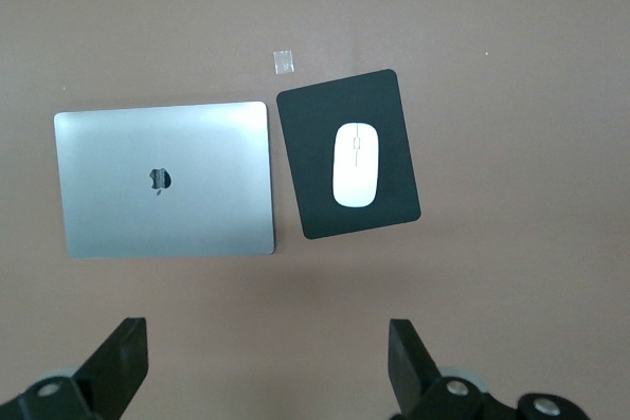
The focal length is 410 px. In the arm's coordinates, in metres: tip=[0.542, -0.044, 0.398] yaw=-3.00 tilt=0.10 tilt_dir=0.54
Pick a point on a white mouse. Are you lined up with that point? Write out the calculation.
White mouse: pixel (356, 148)
Where the gripper would land: (314, 181)
Gap right in the image ≈ 0.058 m
Gap up in the image ≈ 0.044 m
Image right, in the arm's axes = (cos(yaw), sin(yaw)) = (cos(-3.00), sin(-3.00)) = (-0.990, -0.141)
Image up, in the arm's axes = (-sin(yaw), cos(yaw)) = (0.141, -0.990)
Move = gap right × image right + gap up × image up = 0.058 × (-0.990, -0.141) + 0.044 × (0.141, -0.990) = (-0.051, -0.052) m
Goal = tip + move = (0.542, -0.044) + (-0.051, -0.052) = (0.491, -0.096) m
Length of the move = √((-0.051)² + (-0.052)²) = 0.073 m
Lined up (within 0.02 m)? 0.073 ≥ 0.02, so no
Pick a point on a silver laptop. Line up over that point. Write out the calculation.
Silver laptop: pixel (162, 182)
Where the gripper would land: (314, 181)
Gap right in the image ≈ -0.210 m
Gap up in the image ≈ 0.003 m
Image right, in the arm's axes = (cos(yaw), sin(yaw)) = (cos(-3.00), sin(-3.00)) = (-0.990, -0.141)
Image up, in the arm's axes = (-sin(yaw), cos(yaw)) = (0.141, -0.990)
Move = gap right × image right + gap up × image up = -0.210 × (-0.990, -0.141) + 0.003 × (0.141, -0.990) = (0.208, 0.027) m
Goal = tip + move = (0.542, -0.044) + (0.208, 0.027) = (0.750, -0.017) m
Length of the move = √(0.208² + 0.027²) = 0.210 m
Lined up before the move (within 0.02 m)? 0.210 ≥ 0.02, so no
